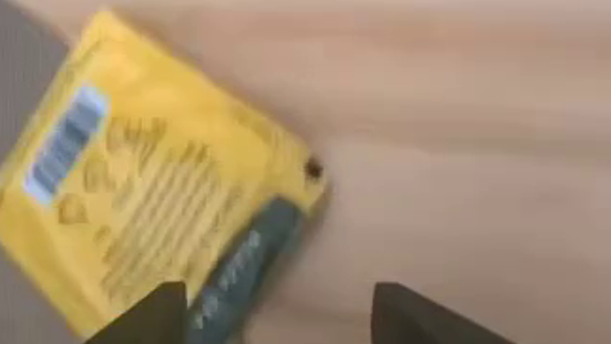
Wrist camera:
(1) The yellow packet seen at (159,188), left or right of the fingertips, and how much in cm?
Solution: 2.6 to the left
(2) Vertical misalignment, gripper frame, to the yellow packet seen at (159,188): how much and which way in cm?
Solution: 1.0 up
